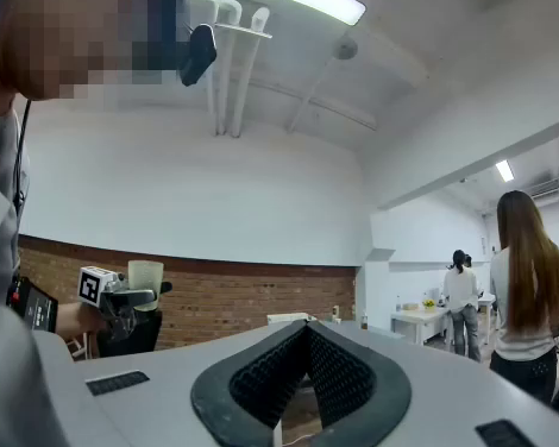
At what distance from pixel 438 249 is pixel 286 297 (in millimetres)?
2861

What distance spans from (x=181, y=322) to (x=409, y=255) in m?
2.953

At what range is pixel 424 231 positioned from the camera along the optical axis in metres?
2.420

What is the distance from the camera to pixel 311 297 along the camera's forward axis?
72.79 inches

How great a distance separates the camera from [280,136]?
2.099 m

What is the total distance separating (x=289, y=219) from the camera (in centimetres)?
185.9

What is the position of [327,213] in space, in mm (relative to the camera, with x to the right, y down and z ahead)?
(550, -119, 2006)

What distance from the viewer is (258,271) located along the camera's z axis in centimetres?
177.8

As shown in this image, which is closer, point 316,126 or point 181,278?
point 181,278

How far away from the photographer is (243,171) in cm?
184.9

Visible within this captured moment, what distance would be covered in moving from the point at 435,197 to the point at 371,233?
7.812ft

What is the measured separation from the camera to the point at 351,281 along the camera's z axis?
2.033 metres

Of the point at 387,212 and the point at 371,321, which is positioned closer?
the point at 371,321

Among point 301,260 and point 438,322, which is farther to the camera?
point 438,322

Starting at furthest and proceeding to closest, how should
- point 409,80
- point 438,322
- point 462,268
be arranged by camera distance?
point 438,322
point 462,268
point 409,80

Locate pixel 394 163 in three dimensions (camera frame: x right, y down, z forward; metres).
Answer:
(1.277, -0.703, 1.731)

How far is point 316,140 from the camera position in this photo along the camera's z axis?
224.9 cm

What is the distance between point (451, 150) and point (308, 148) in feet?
5.199

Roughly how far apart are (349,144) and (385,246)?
4.960 feet

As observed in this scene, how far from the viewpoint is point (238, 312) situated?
1.625m

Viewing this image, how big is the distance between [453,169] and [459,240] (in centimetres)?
316.6

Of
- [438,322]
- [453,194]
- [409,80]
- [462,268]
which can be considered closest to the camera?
[409,80]

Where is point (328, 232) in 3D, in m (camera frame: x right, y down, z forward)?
(0.551, 0.099, 1.952)
